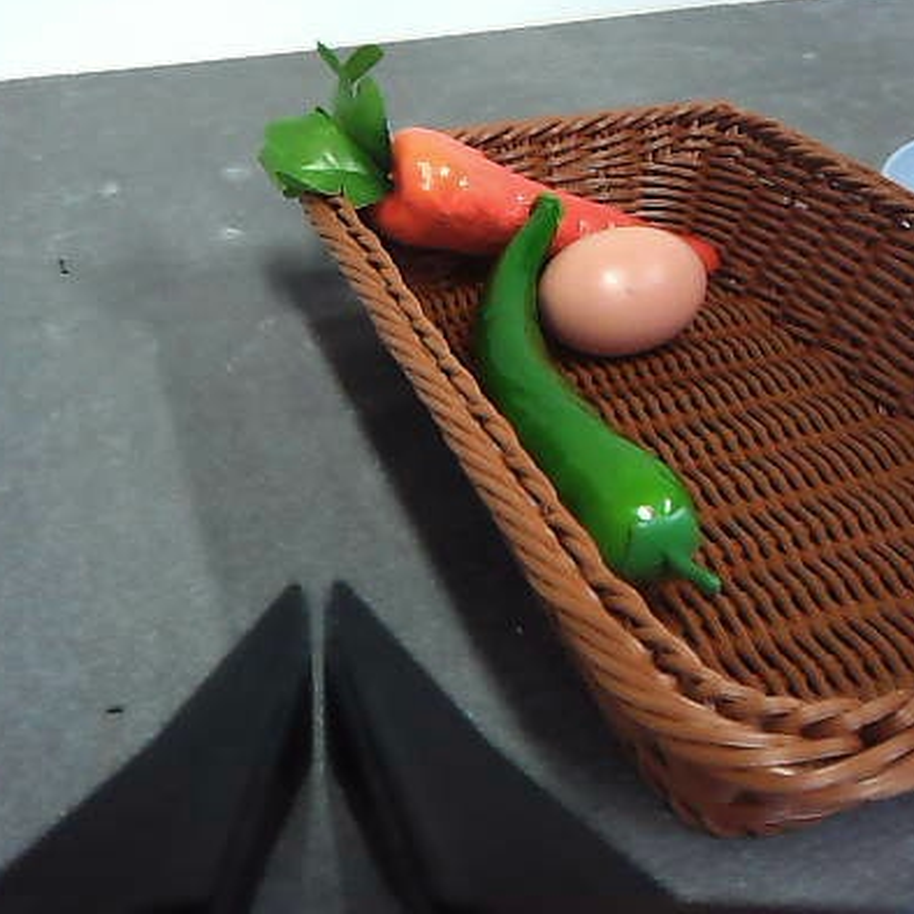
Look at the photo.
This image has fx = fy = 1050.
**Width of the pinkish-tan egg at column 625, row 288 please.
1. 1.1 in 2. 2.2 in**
2

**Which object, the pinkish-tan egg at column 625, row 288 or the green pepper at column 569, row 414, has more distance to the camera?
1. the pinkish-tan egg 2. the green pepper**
1

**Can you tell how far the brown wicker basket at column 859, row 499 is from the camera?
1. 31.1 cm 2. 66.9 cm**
1

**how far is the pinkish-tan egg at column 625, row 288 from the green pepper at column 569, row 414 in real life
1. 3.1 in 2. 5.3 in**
1

